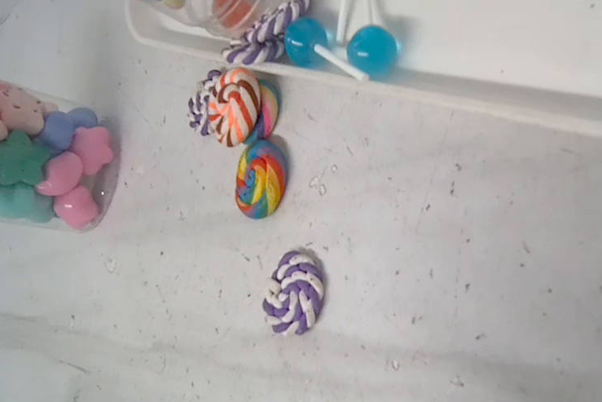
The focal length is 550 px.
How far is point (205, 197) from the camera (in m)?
0.23
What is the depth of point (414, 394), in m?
0.15
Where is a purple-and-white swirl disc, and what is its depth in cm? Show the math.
Position in the image: (295, 297)
Opposite edges: (282, 334), (309, 254)
Size in the image = √((309 − 282)² + (334 − 254)²) = 84 px
True size ≈ 2.7 cm
Depth = focal length × true size ÷ size in the image = 550 × 2.7 ÷ 84 = 17.7 cm
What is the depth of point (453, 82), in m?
0.15
